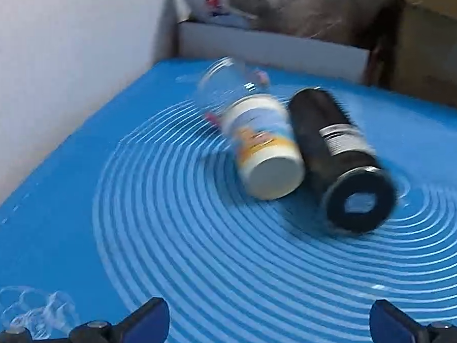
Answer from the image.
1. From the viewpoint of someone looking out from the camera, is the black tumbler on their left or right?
right
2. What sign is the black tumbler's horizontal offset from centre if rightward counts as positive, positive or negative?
positive
